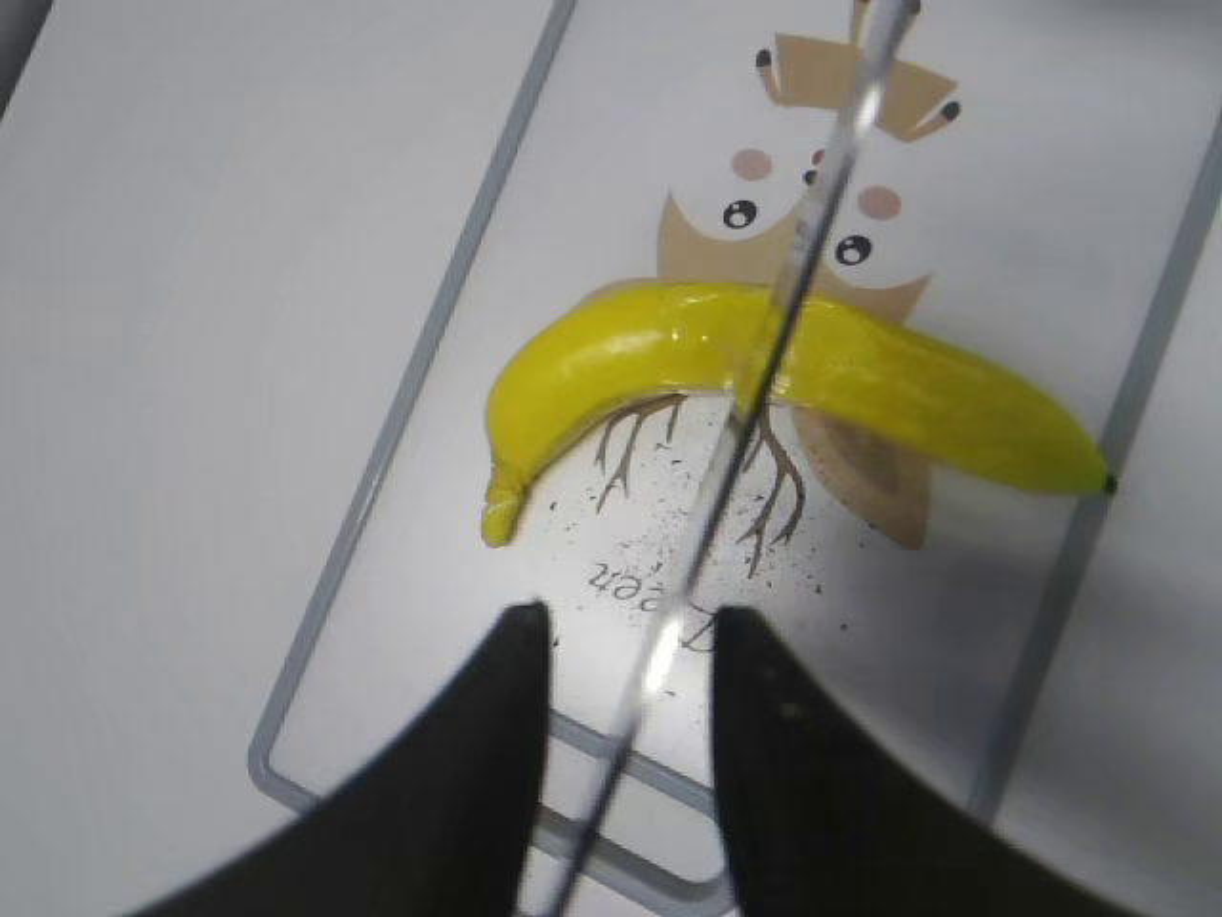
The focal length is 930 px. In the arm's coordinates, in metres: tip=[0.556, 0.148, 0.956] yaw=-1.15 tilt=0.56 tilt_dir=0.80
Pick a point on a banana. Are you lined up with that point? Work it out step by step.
Banana: pixel (638, 342)
Going straight down, the gripper lands at: (756, 622)
Error right in the image ≈ -0.030 m
Error up in the image ≈ 0.082 m
Image right, in the arm's axes = (cos(yaw), sin(yaw)) = (cos(-1.15), sin(-1.15)) = (0.408, -0.913)
Image up, in the arm's axes = (-sin(yaw), cos(yaw)) = (0.913, 0.408)
Move = error right × image right + error up × image up = -0.030 × (0.408, -0.913) + 0.082 × (0.913, 0.408) = (0.063, 0.061) m
Goal = tip + move = (0.556, 0.148) + (0.063, 0.061) = (0.619, 0.209) m
Length of the move = √(0.063² + 0.061²) = 0.088 m
Lined up (within 0.02 m)? 0.088 ≥ 0.02, so no
